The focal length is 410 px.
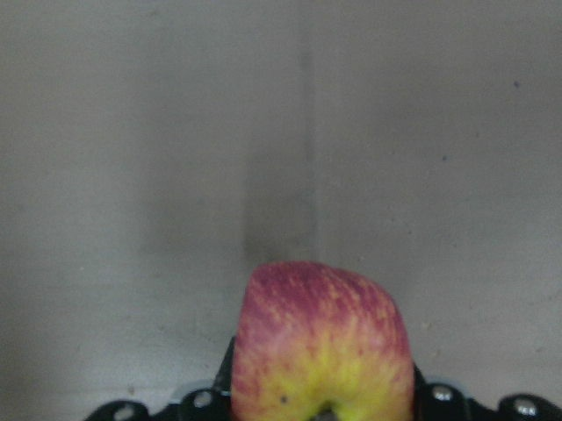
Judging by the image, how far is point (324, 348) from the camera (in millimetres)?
114

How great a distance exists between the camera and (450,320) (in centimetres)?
18.7

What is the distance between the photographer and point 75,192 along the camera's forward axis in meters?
0.18

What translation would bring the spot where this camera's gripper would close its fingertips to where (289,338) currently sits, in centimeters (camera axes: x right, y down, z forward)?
(-1.0, -2.3, -4.4)

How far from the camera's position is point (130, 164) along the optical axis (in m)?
0.18

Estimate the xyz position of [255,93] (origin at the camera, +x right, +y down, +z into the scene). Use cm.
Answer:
(-1.4, -5.1, 18.2)

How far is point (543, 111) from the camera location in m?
0.19

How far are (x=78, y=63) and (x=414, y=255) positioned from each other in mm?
173

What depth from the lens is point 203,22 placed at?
0.593 ft

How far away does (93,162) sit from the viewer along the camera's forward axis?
0.18 meters

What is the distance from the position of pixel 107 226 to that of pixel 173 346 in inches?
2.40

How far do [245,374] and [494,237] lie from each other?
134 millimetres

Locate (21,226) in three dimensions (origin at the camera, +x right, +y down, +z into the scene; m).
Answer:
(-0.117, 0.008, 0.179)

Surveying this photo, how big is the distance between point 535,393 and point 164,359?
0.566 feet

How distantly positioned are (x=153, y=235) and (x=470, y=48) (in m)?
0.17

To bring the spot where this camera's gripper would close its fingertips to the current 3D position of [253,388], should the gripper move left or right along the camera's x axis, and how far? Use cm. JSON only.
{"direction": "left", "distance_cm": 2.0}

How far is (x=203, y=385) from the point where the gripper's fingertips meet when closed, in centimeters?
5.7

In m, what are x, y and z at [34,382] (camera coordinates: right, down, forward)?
(-0.113, 0.079, 0.180)

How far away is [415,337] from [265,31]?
155mm

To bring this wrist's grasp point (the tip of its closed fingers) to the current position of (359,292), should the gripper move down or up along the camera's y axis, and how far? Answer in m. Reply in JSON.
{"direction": "up", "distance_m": 0.033}

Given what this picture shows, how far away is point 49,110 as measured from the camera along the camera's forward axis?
0.587ft

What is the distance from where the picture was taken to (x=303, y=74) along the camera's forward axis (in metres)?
0.18
